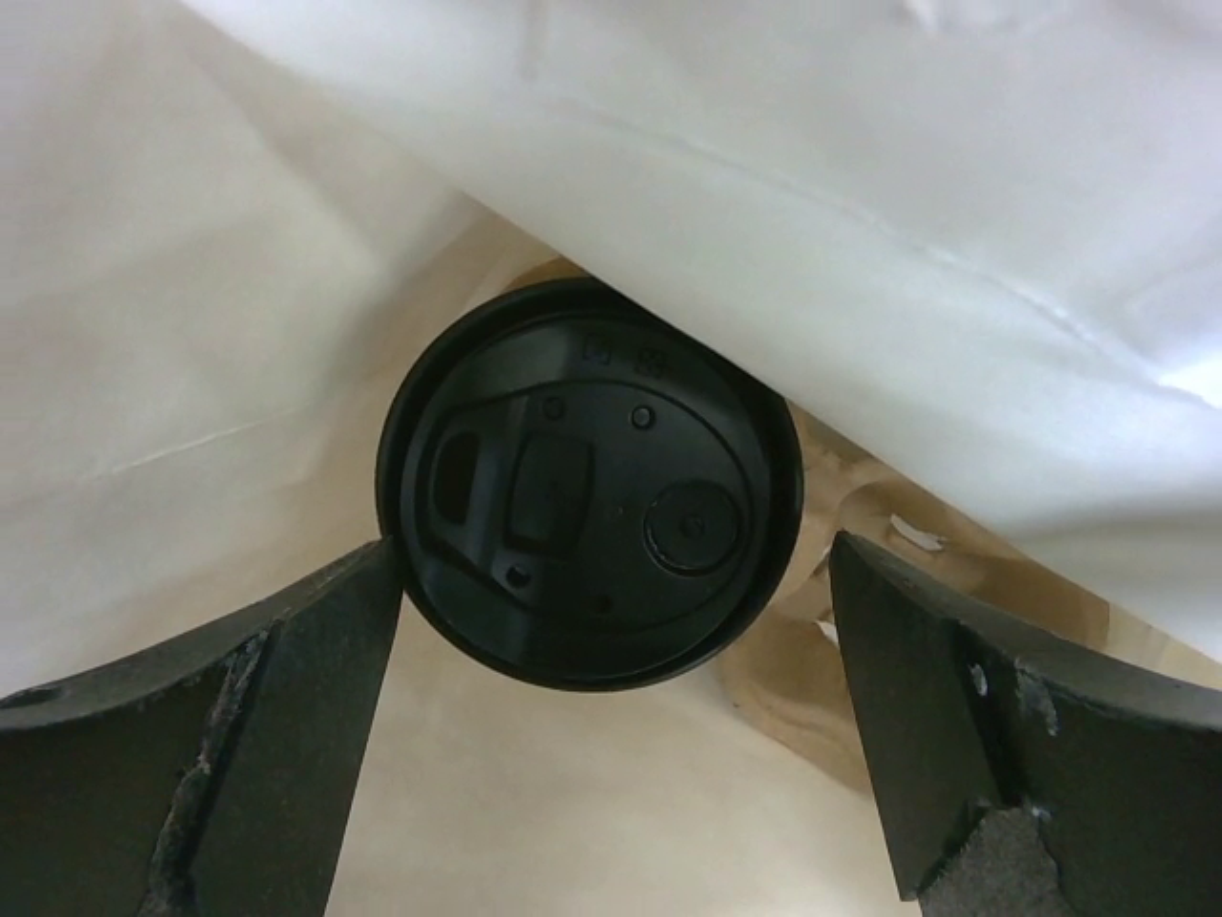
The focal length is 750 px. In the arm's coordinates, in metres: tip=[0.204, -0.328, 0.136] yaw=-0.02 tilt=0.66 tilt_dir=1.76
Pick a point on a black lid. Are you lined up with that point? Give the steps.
Black lid: at (592, 482)
Spot straight below the gripper: (613, 554)
Offset right in the image ≈ -0.003 m
Offset up in the image ≈ 0.016 m
Image right, in the arm's axes = (cos(yaw), sin(yaw)) = (cos(-0.02), sin(-0.02)) = (1.000, -0.020)
Image up, in the arm's axes = (-sin(yaw), cos(yaw)) = (0.020, 1.000)
Move = offset right * image right + offset up * image up = -0.003 * (1.000, -0.020) + 0.016 * (0.020, 1.000) = (-0.003, 0.016) m
Goal = tip + move = (0.204, -0.328) + (-0.003, 0.016) = (0.201, -0.312) m
Length of the move = sqrt((-0.003)^2 + 0.016^2) = 0.016 m
Lined up (within 0.02 m)? 0.016 < 0.02, so yes
